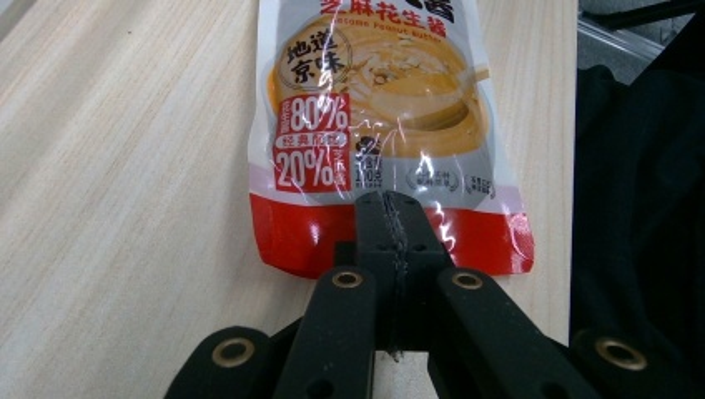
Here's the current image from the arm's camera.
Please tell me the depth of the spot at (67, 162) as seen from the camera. about 10.5 centimeters
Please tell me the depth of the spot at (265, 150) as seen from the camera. about 10.8 centimeters
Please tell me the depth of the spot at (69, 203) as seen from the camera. about 10.1 centimeters
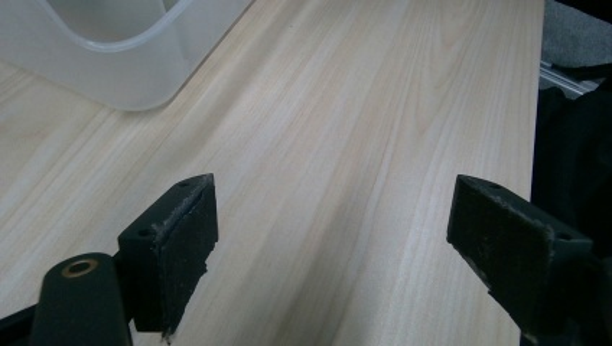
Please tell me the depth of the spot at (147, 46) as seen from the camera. about 11.9 centimeters
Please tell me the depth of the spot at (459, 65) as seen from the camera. about 21.2 centimeters
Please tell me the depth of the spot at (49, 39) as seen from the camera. about 11.2 centimeters
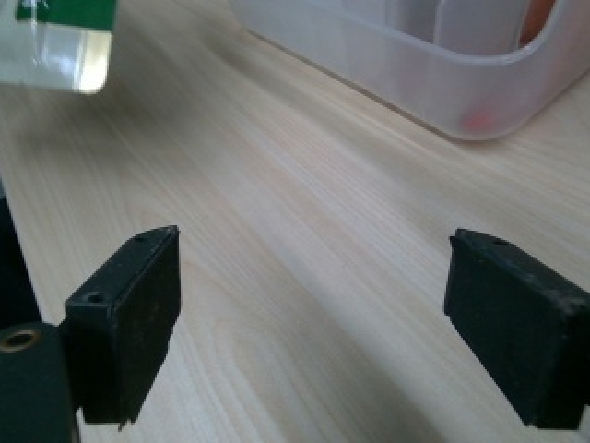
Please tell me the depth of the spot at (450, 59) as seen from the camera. about 14.6 centimeters
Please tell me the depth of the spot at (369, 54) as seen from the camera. about 17.9 centimeters
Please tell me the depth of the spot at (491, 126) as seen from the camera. about 16.7 centimeters
